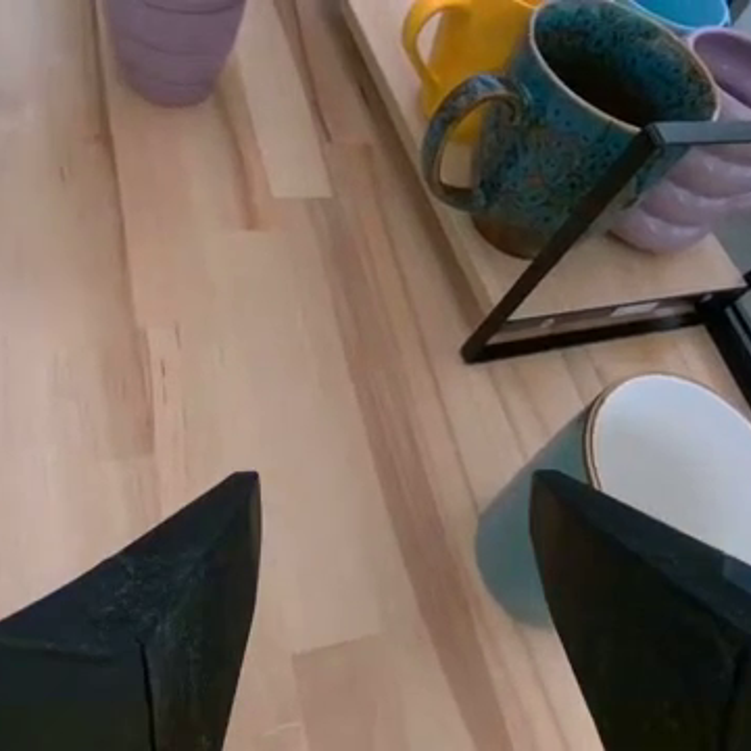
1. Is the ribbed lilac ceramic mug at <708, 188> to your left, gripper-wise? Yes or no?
No.
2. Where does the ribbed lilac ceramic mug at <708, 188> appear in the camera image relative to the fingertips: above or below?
Above.
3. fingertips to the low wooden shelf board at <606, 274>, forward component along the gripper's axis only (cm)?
31.3 cm.
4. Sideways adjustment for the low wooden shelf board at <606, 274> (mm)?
Right: 152 mm.
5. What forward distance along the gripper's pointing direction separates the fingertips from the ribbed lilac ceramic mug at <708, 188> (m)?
0.295 m.
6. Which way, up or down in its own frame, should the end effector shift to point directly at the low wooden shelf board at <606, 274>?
Down.
